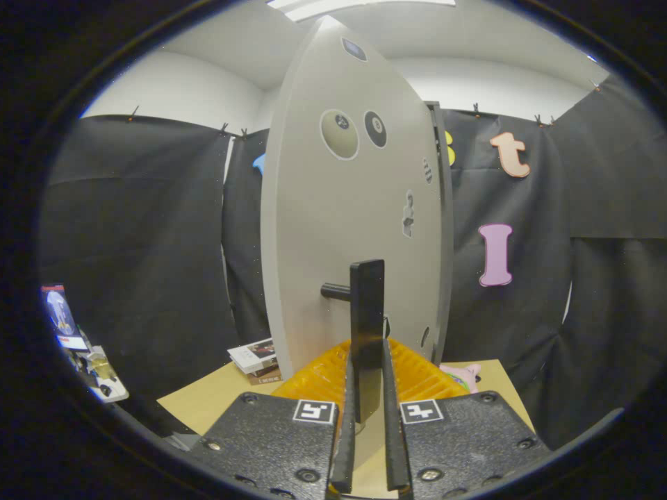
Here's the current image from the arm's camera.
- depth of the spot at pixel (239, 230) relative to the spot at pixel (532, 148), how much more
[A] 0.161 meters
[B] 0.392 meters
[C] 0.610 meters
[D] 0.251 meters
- [C] 0.610 meters
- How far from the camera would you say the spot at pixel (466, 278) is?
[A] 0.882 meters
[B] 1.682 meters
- [A] 0.882 meters
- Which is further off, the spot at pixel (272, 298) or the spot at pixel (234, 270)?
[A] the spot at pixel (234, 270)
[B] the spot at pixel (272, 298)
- [A] the spot at pixel (234, 270)
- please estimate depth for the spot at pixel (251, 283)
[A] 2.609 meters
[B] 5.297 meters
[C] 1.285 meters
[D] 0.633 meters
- [C] 1.285 meters
